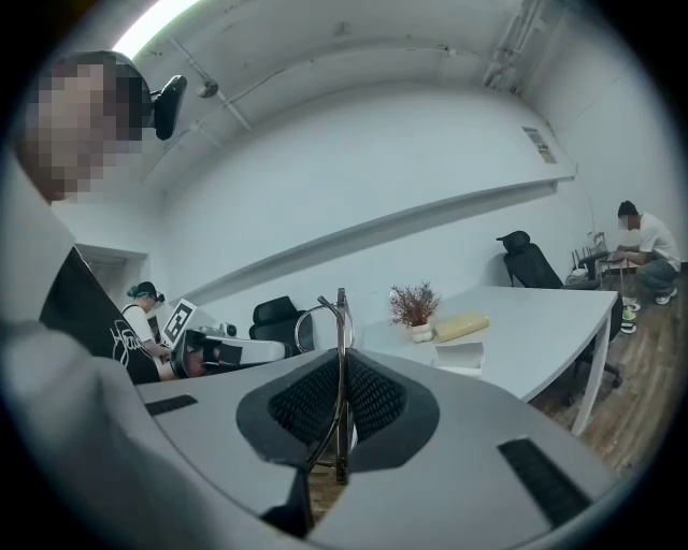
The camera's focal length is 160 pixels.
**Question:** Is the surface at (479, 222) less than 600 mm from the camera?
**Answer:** Nope.

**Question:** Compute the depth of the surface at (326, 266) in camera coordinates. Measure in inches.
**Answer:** Approximately 50.2 in.

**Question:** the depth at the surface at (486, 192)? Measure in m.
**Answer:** Approximately 1.051 m.

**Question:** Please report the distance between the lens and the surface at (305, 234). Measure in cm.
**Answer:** Approximately 115.9 cm.

